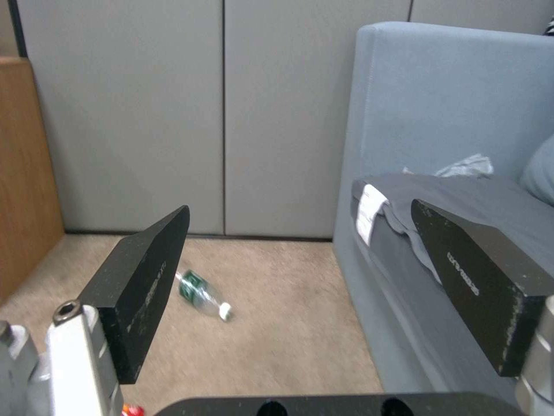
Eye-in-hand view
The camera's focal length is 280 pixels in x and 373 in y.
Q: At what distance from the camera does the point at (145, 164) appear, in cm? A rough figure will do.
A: Close to 86 centimeters.
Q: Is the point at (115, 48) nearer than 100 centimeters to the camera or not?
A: yes
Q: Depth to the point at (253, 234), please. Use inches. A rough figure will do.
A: Looks like 39 inches.
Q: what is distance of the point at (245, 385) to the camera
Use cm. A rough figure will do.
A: It's roughly 61 centimeters from the lens.
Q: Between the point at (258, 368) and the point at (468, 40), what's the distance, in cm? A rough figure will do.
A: Around 68 centimeters, point to point.
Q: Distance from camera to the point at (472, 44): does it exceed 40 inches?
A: no
